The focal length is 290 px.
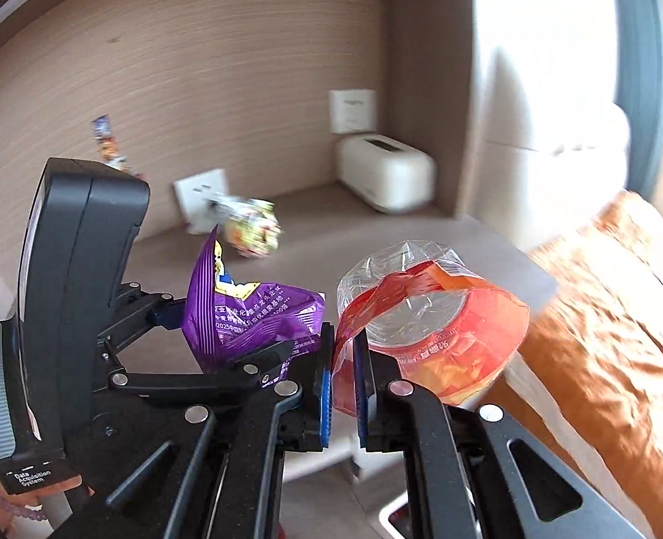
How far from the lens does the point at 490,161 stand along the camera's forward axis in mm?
535

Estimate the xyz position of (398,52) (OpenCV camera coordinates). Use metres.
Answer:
(0.115, -0.389, 0.398)

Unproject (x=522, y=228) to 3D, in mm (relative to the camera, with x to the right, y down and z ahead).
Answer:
(474, -101, 597)

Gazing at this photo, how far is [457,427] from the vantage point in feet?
0.222

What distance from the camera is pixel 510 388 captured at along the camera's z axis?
0.620 m

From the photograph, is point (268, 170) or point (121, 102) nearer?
point (121, 102)

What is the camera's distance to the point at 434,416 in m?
0.065

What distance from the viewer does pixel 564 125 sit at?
1.669ft

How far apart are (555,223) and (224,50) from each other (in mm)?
911

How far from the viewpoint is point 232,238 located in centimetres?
35.8

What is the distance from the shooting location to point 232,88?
38.0 cm

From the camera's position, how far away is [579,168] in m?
0.646

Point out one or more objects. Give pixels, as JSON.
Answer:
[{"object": "orange-labelled clear bottle", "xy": [433, 325]}]

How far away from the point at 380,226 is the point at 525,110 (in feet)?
1.484

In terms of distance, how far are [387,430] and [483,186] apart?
2.119 ft

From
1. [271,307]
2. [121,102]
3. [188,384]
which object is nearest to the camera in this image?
[188,384]

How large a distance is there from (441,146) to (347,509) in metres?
1.025

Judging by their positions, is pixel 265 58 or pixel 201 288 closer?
pixel 201 288
